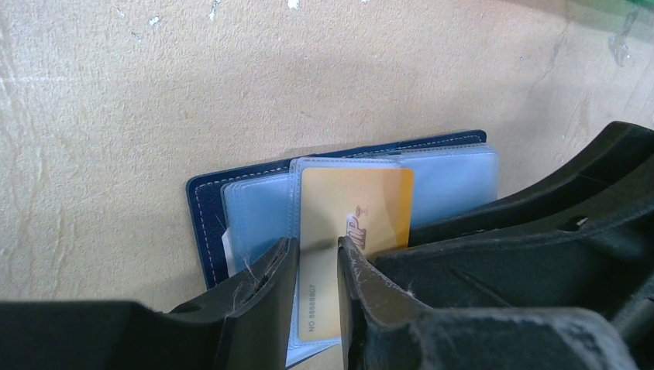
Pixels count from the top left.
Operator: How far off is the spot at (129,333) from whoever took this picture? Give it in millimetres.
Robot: Somewhere near 32 mm.
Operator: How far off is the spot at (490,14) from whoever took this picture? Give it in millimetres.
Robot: Somewhere near 186 mm.
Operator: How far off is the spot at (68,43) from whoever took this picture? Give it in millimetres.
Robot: Somewhere near 107 mm.
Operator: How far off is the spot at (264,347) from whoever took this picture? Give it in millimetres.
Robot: Somewhere near 78 mm.
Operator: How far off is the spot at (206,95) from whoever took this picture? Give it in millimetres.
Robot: Somewhere near 129 mm.
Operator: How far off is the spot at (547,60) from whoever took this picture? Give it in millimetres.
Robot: Somewhere near 218 mm.
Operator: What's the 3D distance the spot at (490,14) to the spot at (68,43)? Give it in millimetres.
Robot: Somewhere around 199 mm.
